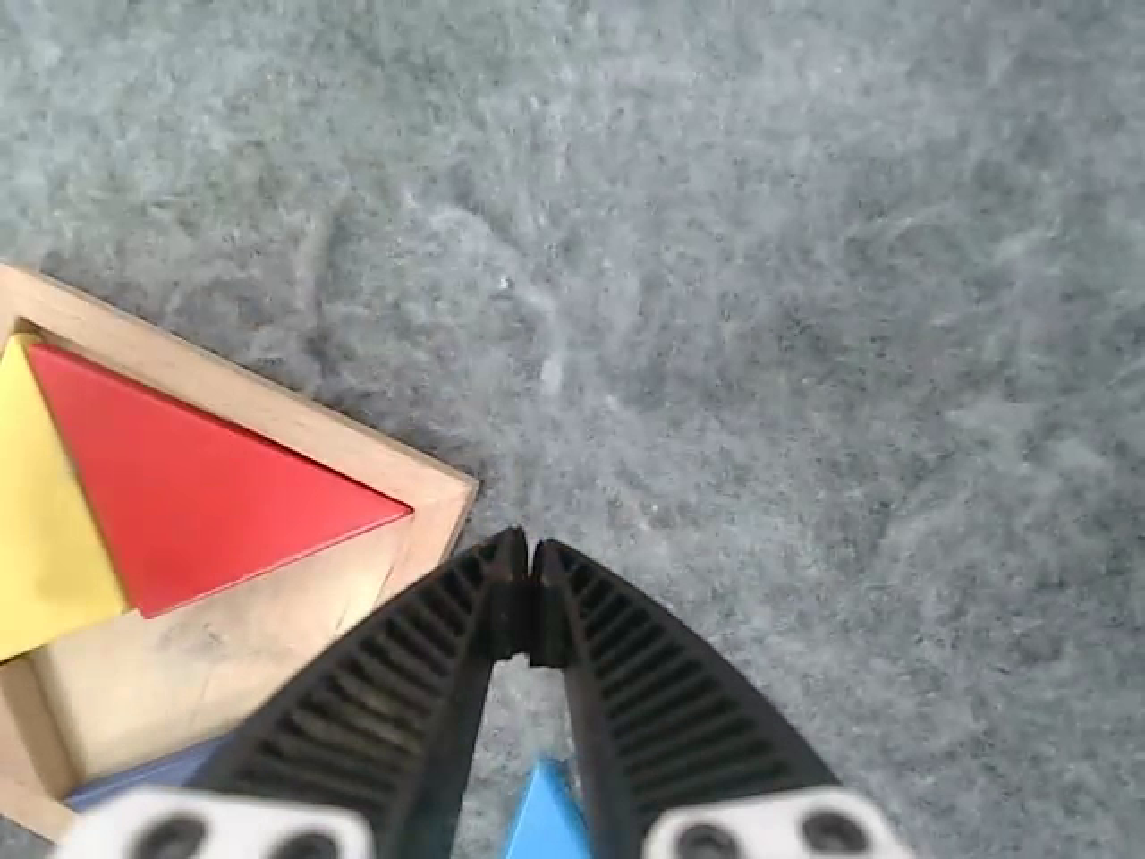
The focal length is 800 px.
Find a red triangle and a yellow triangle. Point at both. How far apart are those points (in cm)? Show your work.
Red triangle: at (201, 501), depth ~ 18.3 cm
Yellow triangle: at (58, 573), depth ~ 18.7 cm
Gap in the image plane ~ 3.9 cm
Depth gap = 18.7 - 18.3 = 0.4 cm
Distance = sqrt(gap in the image plane**2 + depth gap**2) = sqrt(3.9**2 + 0.4**2) = 3.9 cm
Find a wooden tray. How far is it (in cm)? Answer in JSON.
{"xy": [120, 693], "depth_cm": 19.7}
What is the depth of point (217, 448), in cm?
18.3
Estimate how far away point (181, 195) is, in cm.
18.9
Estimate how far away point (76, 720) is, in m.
0.198
